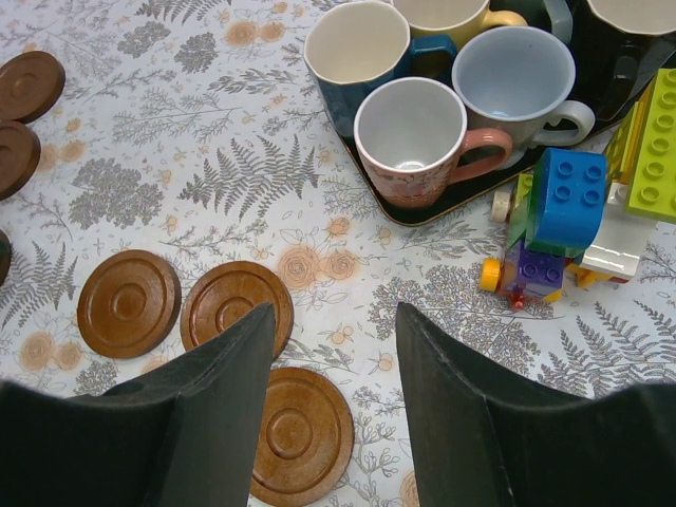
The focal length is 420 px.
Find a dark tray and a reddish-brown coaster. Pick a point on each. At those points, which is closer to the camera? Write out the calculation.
Dark tray: at (461, 192), depth ≈ 36.2 cm
Reddish-brown coaster: at (130, 298), depth ≈ 41.5 cm
Comparison: 36.2 < 41.5
Closer to the camera: dark tray
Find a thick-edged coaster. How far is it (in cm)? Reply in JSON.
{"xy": [32, 78], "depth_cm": 54.2}
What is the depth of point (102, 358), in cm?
40.9
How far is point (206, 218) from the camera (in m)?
0.434
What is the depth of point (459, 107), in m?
0.294
